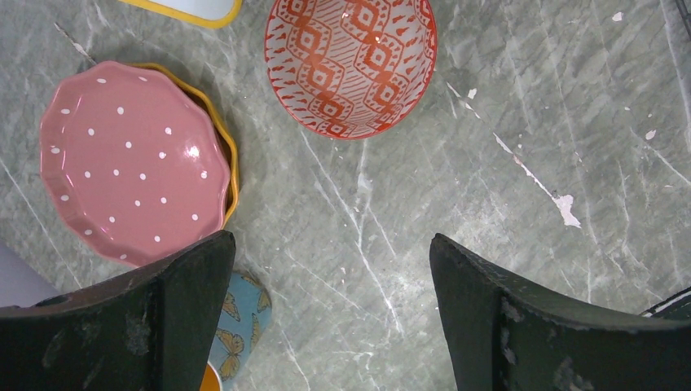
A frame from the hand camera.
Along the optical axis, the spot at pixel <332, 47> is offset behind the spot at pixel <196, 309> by 165 mm.
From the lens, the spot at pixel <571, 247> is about 313 mm away.
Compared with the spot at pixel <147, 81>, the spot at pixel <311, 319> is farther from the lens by 81 mm.
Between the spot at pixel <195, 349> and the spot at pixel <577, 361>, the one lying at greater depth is the spot at pixel <195, 349>.
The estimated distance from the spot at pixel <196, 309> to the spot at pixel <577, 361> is 102 mm.
